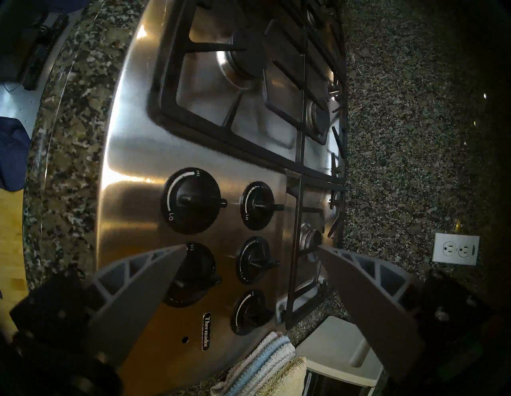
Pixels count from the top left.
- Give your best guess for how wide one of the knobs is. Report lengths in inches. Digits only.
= 2.6
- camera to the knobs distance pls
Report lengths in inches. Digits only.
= 7.5
